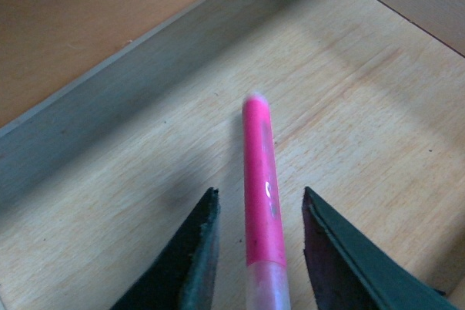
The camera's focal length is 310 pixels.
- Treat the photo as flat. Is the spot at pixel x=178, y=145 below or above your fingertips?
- above
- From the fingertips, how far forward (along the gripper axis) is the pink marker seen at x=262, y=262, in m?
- 0.014 m
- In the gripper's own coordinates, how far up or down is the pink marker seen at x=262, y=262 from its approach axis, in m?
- down by 0.046 m
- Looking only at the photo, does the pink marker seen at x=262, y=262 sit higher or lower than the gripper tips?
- lower
